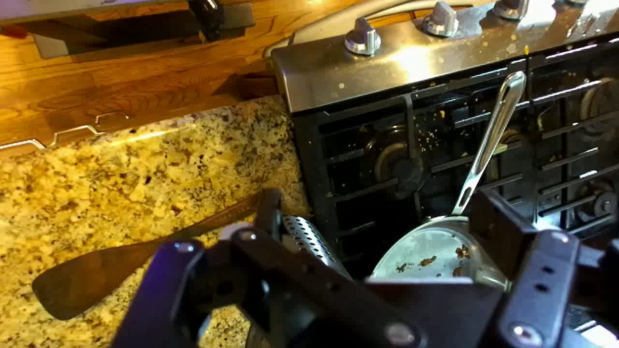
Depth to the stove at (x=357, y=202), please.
0.55 metres.
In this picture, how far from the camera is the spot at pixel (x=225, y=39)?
1.29 metres.
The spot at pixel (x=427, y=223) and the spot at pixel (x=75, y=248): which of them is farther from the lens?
The spot at pixel (x=427, y=223).
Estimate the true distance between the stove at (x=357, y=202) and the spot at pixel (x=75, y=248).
0.39 metres.
